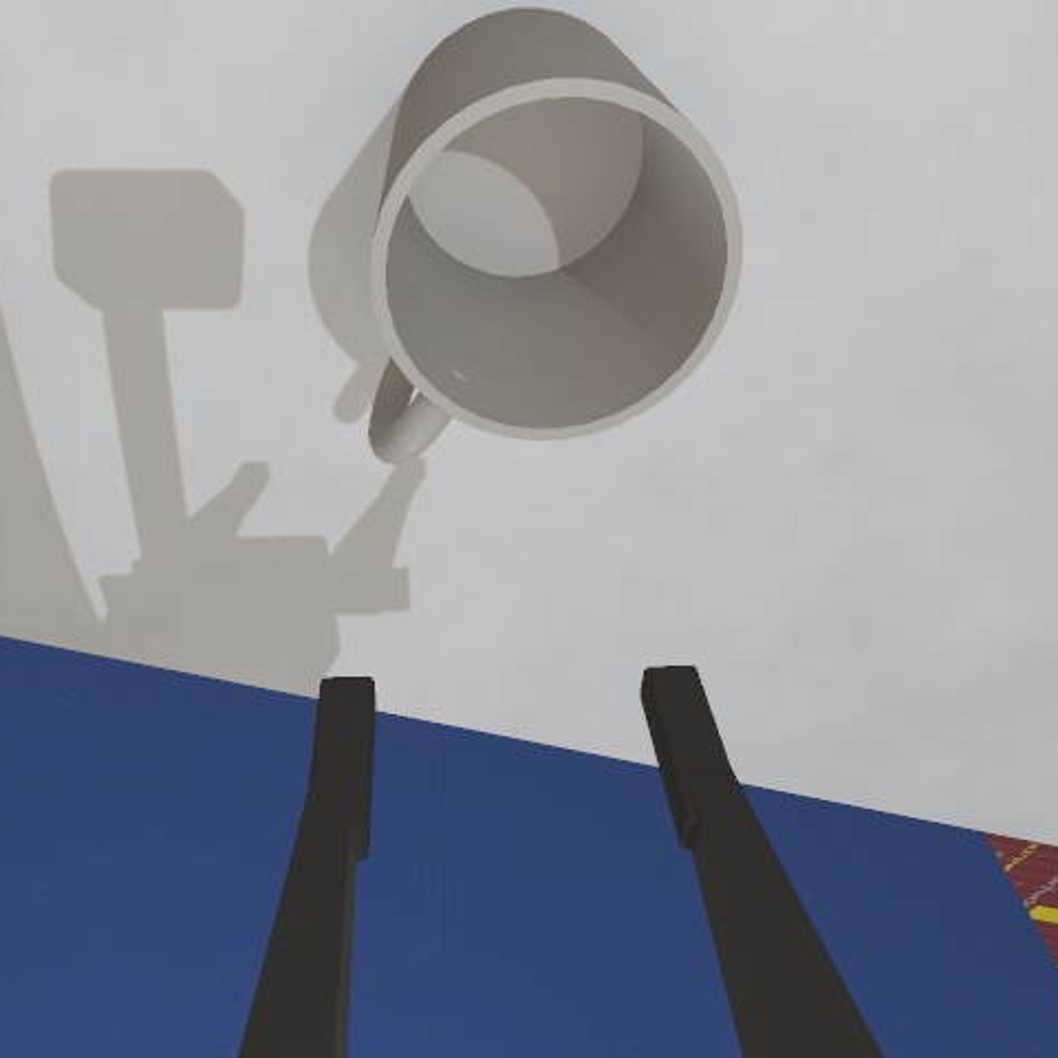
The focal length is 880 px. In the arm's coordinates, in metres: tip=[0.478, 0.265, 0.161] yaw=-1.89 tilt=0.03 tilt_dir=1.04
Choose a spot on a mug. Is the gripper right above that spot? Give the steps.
Mug: pixel (543, 239)
Spot straight below the gripper: (488, 428)
Error right in the picture ≈ 0.020 m
Error up in the picture ≈ 0.011 m
Picture right, in the arm's axes = (cos(yaw), sin(yaw)) = (cos(-1.89), sin(-1.89)) = (-0.314, -0.949)
Picture up, in the arm's axes = (-sin(yaw), cos(yaw)) = (0.949, -0.314)
Move = error right * picture right + error up * picture up = 0.020 * (-0.314, -0.949) + 0.011 * (0.949, -0.314) = (0.004, -0.022) m
Goal = tip + move = (0.478, 0.265) + (0.004, -0.022) = (0.482, 0.243) m
Distance to move = sqrt(0.004^2 + (-0.022)^2) = 0.022 m
Lined up (within 0.02 m)? 0.022 >= 0.02, so no
